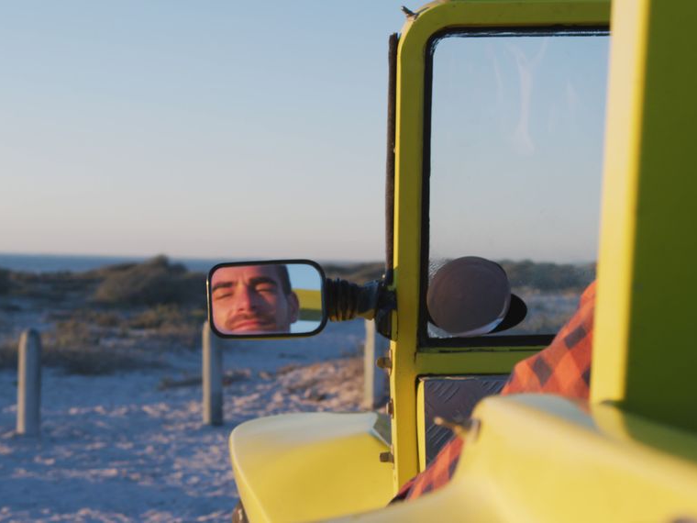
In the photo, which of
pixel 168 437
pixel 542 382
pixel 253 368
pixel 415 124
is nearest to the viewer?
pixel 542 382

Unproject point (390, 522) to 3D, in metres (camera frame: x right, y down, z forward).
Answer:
(0.04, 0.26, 1.02)

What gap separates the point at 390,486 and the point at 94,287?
40.0 meters

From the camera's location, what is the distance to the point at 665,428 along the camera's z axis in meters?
0.84

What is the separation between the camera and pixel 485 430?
3.44 feet

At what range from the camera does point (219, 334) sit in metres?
2.43

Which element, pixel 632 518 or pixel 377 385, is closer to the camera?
pixel 632 518

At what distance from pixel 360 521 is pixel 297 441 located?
1.81m

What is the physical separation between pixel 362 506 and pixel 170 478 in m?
6.20

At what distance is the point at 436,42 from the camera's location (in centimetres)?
233

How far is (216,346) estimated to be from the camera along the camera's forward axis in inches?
390

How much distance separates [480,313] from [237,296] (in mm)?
591

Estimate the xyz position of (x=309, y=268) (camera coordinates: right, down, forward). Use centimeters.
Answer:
(-9, 2, 237)

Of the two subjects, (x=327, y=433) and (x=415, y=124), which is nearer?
(x=415, y=124)

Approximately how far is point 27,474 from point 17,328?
15.4 metres

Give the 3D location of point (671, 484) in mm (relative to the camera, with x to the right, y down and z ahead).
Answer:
(234, 162, 726)

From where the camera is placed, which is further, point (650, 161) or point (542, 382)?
point (542, 382)

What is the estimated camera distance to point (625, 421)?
0.85m

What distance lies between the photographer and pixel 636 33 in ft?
2.79

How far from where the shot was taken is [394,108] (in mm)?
2363

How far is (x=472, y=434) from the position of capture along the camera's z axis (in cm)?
109

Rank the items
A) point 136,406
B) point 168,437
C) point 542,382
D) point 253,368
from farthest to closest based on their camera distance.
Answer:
1. point 253,368
2. point 136,406
3. point 168,437
4. point 542,382

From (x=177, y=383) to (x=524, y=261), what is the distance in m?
11.7
